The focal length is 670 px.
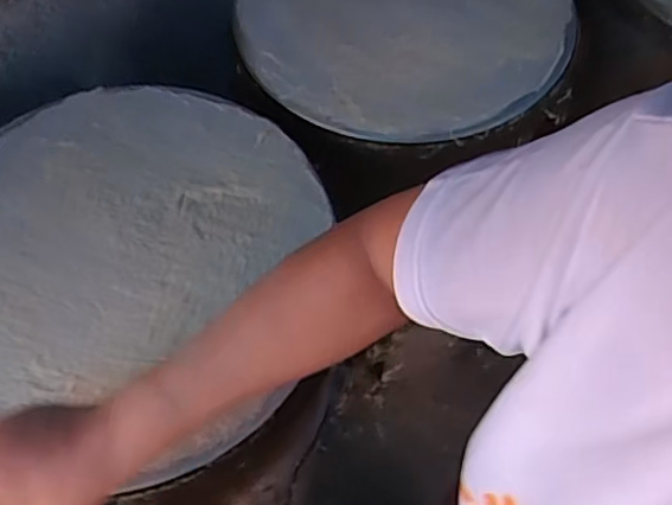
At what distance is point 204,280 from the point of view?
57.1 centimetres

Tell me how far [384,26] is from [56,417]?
0.508m

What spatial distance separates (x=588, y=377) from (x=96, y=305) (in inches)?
16.60

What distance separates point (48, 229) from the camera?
0.587 metres

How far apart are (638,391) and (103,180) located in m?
0.505

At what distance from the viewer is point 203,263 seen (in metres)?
0.577

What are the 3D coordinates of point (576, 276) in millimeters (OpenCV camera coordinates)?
(87, 8, 244)

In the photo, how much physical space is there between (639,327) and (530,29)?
57.1cm

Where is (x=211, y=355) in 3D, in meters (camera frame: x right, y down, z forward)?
(-0.074, 0.060, 0.405)

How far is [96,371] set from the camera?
0.536 m

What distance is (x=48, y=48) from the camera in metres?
0.778

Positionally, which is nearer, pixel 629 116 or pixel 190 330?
pixel 629 116

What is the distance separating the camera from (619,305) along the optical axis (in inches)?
9.06

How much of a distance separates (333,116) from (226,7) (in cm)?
38.4

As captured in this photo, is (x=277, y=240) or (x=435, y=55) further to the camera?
(x=435, y=55)

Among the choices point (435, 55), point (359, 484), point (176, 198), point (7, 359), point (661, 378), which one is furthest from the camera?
point (359, 484)

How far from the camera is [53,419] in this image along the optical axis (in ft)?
1.386

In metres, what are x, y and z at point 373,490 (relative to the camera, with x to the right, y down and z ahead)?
(0.075, 0.473, 1.383)

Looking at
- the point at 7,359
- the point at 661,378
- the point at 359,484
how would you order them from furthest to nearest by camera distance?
1. the point at 359,484
2. the point at 7,359
3. the point at 661,378

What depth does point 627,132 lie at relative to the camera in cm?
22.3

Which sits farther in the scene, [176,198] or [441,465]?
[441,465]

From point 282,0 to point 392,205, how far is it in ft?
1.424

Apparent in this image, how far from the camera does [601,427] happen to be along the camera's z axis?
0.817 ft
